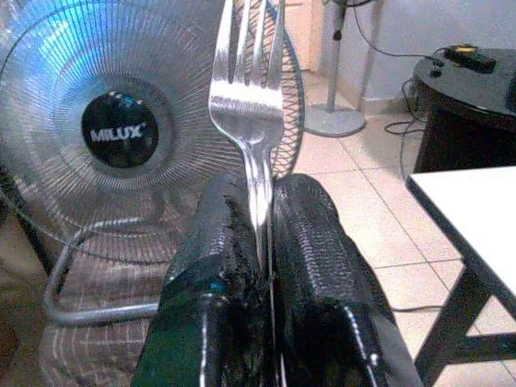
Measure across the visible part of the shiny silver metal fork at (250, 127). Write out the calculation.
Actual span ≈ 2.2 cm
Edges: (216, 127), (283, 127)
Span in the image = 283 - 216 = 67 px
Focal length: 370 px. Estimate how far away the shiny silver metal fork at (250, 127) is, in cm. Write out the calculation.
Depth = focal length × actual span / span in the image = 370 × 2.2 / 67 = 12.1 cm
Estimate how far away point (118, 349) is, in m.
0.526
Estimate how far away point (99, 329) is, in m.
0.538
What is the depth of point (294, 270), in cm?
6.4
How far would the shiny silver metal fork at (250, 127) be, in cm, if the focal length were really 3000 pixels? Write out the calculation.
Depth = focal length × actual span / span in the image = 3000 × 2.2 / 67 = 98.5 cm
